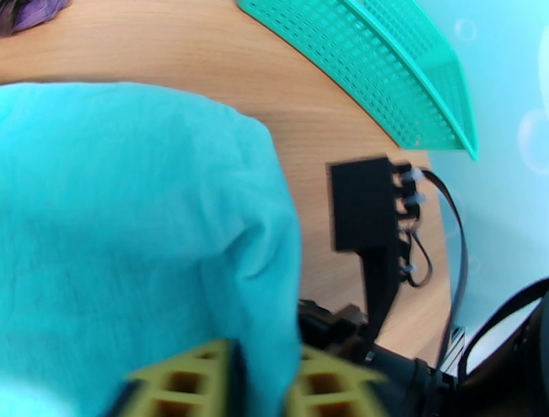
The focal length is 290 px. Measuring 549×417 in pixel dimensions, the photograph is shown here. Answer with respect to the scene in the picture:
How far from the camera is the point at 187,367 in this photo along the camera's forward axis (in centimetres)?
6.5

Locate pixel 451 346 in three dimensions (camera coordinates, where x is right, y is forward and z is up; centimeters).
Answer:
(33.5, 36.5, -23.6)

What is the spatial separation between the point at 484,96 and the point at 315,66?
318mm

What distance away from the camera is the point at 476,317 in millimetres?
380

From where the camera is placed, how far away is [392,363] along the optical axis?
10.3cm

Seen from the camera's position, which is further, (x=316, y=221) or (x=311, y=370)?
(x=316, y=221)

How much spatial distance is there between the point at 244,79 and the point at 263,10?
0.295 ft

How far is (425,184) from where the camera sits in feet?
1.161

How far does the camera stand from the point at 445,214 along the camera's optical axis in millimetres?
419

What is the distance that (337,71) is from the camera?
274 millimetres

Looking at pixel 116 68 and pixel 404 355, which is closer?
pixel 116 68

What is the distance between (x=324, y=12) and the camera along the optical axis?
0.208 meters

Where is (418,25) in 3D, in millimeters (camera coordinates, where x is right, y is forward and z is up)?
(259, 330, 299)

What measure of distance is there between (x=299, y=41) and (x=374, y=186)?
0.219 m

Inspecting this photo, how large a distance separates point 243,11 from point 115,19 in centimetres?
13.6

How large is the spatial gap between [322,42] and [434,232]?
287 mm

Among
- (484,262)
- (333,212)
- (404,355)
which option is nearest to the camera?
(333,212)

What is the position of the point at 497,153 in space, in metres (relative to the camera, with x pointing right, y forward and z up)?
(0.389, 0.329, 0.091)

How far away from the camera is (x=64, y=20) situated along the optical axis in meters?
0.159

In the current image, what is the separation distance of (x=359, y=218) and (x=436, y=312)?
1.068ft

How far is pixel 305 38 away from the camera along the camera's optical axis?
0.250 m

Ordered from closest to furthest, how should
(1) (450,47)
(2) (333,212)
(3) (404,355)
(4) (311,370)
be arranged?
(4) (311,370), (2) (333,212), (3) (404,355), (1) (450,47)

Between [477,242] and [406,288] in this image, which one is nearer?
[406,288]
